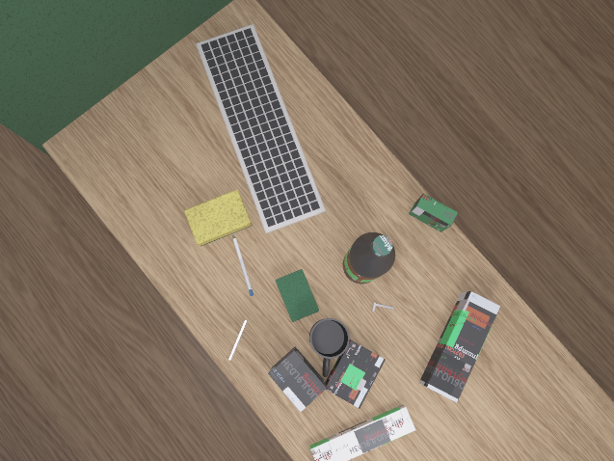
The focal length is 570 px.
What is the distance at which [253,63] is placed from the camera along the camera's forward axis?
1.196 metres

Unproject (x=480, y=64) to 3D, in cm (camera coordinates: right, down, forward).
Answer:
(59.0, -56.5, 193.6)

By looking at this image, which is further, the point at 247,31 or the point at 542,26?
the point at 542,26

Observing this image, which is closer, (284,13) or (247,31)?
(247,31)

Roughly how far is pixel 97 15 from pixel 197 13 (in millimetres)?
254

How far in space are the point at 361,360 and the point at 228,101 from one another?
0.585 m

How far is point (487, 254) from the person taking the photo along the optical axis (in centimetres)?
183.3

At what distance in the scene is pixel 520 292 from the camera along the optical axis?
1.815 meters

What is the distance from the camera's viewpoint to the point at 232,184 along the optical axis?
3.843 feet

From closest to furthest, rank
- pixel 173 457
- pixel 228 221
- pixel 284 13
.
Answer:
pixel 228 221, pixel 173 457, pixel 284 13

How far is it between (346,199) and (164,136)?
400 millimetres

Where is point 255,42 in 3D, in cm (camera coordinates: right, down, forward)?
(-10.8, -39.6, 120.5)

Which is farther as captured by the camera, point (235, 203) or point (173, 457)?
point (173, 457)

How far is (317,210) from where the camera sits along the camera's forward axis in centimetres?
115.0

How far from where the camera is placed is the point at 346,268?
1080 millimetres

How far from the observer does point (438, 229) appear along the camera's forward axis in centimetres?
114.8

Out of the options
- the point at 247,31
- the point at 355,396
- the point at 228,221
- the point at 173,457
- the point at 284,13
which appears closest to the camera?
the point at 355,396

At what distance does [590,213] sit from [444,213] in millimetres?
1021

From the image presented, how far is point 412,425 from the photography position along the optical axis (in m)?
1.066

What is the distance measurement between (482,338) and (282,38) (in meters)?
0.740

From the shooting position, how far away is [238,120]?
1176 millimetres

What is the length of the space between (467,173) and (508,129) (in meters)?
0.206

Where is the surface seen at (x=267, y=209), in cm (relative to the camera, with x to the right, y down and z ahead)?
(-8.0, -4.2, 114.6)
